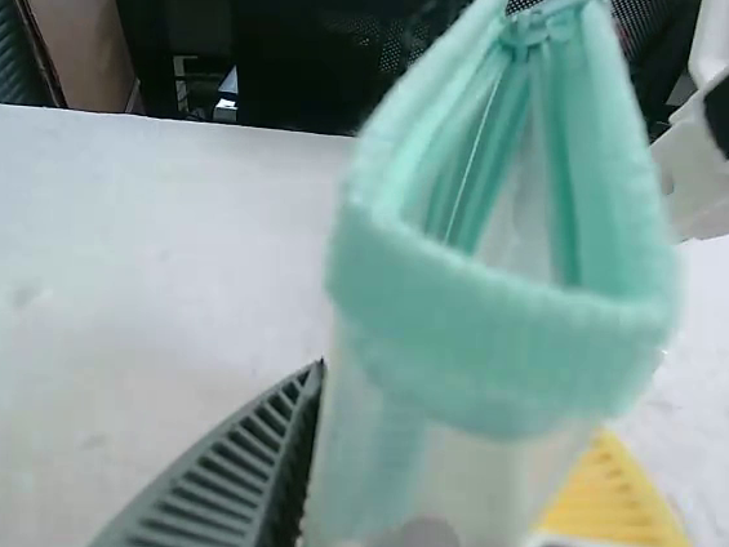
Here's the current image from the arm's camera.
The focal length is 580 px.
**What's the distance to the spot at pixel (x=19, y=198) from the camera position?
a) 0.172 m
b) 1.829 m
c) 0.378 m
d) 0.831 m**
c

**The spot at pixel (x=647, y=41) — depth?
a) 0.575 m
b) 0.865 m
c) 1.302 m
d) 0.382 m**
a

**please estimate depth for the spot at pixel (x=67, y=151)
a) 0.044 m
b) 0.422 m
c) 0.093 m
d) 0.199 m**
b

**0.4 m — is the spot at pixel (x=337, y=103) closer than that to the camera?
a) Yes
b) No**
b

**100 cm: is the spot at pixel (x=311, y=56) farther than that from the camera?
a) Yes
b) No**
b

